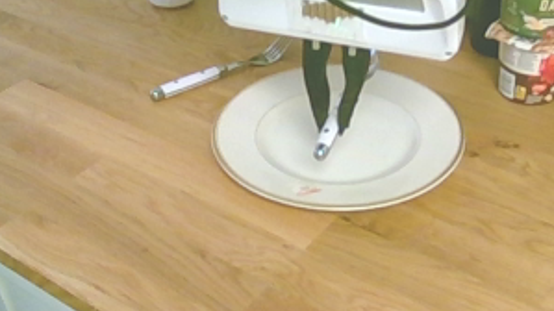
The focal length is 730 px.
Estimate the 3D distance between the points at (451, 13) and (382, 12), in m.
0.053
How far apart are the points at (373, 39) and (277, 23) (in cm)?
8.1
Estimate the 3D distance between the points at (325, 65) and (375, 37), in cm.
5.8
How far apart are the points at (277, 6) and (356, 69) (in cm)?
8.3
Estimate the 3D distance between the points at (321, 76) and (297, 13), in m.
0.063
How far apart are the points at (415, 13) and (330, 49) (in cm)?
8.5
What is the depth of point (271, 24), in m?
0.598
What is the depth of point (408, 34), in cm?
56.4
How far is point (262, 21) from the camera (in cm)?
59.8
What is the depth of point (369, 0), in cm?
55.7
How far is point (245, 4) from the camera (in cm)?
59.2
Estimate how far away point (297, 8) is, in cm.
58.0
